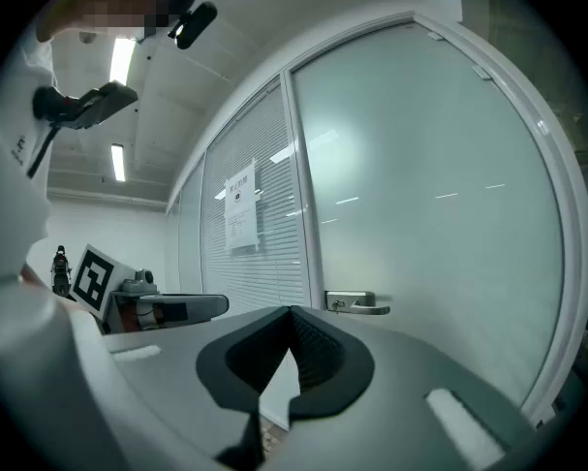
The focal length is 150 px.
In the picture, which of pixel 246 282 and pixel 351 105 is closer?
pixel 351 105

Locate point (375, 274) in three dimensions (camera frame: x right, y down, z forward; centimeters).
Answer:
(24.7, 11.9, 40.4)

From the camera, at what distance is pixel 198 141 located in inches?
52.39

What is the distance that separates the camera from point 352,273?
1.471 ft

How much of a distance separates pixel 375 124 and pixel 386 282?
0.507 meters

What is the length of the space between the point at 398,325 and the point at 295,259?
408 millimetres

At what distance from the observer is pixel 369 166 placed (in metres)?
0.409

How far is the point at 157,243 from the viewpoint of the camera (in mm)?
2496

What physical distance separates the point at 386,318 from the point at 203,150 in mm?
1817

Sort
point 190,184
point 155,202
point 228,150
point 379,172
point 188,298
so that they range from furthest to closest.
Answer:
point 155,202 → point 190,184 → point 228,150 → point 379,172 → point 188,298

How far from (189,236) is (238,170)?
3.251 feet

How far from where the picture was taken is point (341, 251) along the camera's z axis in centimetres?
47.2

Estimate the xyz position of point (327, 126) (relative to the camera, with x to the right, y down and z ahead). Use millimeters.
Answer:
(136, -431, 491)

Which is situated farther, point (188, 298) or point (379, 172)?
point (379, 172)

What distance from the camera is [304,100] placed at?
1.816 feet

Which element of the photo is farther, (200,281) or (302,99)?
(200,281)

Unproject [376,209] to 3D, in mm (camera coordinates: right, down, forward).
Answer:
(248, -77, 403)

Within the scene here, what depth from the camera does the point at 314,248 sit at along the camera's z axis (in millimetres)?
502

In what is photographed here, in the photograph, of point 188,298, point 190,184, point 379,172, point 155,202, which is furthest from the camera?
point 155,202

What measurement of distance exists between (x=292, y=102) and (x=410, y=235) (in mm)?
777

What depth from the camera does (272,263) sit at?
60.8cm

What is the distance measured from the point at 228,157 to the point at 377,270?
3.548ft

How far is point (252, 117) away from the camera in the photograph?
2.511 feet
